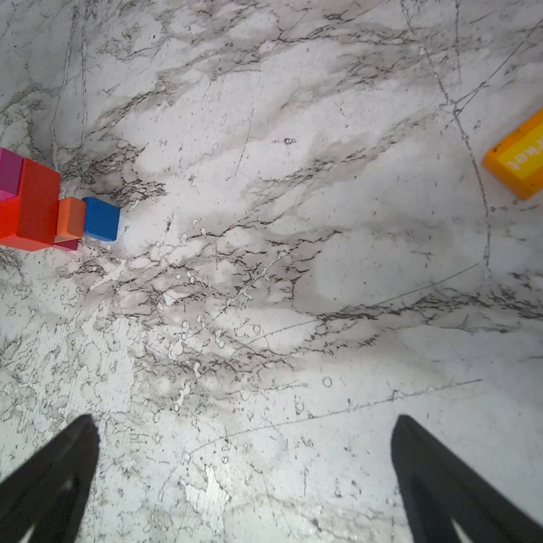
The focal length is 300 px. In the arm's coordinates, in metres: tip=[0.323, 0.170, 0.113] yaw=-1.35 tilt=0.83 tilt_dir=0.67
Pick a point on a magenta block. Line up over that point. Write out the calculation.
Magenta block: at (0, 164)
Spot straight below the gripper: (315, 391)
Offset right in the image ≈ -0.194 m
Offset up in the image ≈ 0.143 m
Image right, in the arm's axes = (cos(yaw), sin(yaw)) = (cos(-1.35), sin(-1.35)) = (0.219, -0.976)
Image up, in the arm's axes = (-sin(yaw), cos(yaw)) = (0.976, 0.219)
Move = offset right · image right + offset up · image up = -0.194 · (0.219, -0.976) + 0.143 · (0.976, 0.219) = (0.097, 0.221) m
Goal = tip + move = (0.323, 0.170) + (0.097, 0.221) = (0.420, 0.391) m
Length of the move = √(0.097² + 0.221²) = 0.241 m
Lined up before moving (within 0.02 m)? 0.241 ≥ 0.02, so no
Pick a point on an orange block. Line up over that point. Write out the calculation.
Orange block: at (73, 208)
Spot straight below the gripper: (315, 391)
Offset right in the image ≈ -0.179 m
Offset up in the image ≈ 0.127 m
Image right, in the arm's axes = (cos(yaw), sin(yaw)) = (cos(-1.35), sin(-1.35)) = (0.219, -0.976)
Image up, in the arm's axes = (-sin(yaw), cos(yaw)) = (0.976, 0.219)
Move = offset right · image right + offset up · image up = -0.179 · (0.219, -0.976) + 0.127 · (0.976, 0.219) = (0.085, 0.203) m
Goal = tip + move = (0.323, 0.170) + (0.085, 0.203) = (0.408, 0.373) m
Length of the move = √(0.085² + 0.203²) = 0.220 m
Lined up before moving (within 0.02 m)? 0.220 ≥ 0.02, so no
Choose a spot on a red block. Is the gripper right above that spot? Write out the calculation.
Red block: at (24, 231)
Spot straight below the gripper: (315, 391)
Offset right in the image ≈ -0.193 m
Offset up in the image ≈ 0.103 m
Image right, in the arm's axes = (cos(yaw), sin(yaw)) = (cos(-1.35), sin(-1.35)) = (0.219, -0.976)
Image up, in the arm's axes = (-sin(yaw), cos(yaw)) = (0.976, 0.219)
Move = offset right · image right + offset up · image up = -0.193 · (0.219, -0.976) + 0.103 · (0.976, 0.219) = (0.058, 0.211) m
Goal = tip + move = (0.323, 0.170) + (0.058, 0.211) = (0.381, 0.381) m
Length of the move = √(0.058² + 0.211²) = 0.219 m
Lined up (within 0.02 m)? 0.219 ≥ 0.02, so no
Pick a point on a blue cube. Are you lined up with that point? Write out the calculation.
Blue cube: at (102, 216)
Spot straight below the gripper: (315, 391)
Offset right in the image ≈ -0.174 m
Offset up in the image ≈ 0.129 m
Image right, in the arm's axes = (cos(yaw), sin(yaw)) = (cos(-1.35), sin(-1.35)) = (0.219, -0.976)
Image up, in the arm's axes = (-sin(yaw), cos(yaw)) = (0.976, 0.219)
Move = offset right · image right + offset up · image up = -0.174 · (0.219, -0.976) + 0.129 · (0.976, 0.219) = (0.088, 0.198) m
Goal = tip + move = (0.323, 0.170) + (0.088, 0.198) = (0.411, 0.368) m
Length of the move = √(0.088² + 0.198²) = 0.217 m
Lined up (within 0.02 m)? 0.217 ≥ 0.02, so no
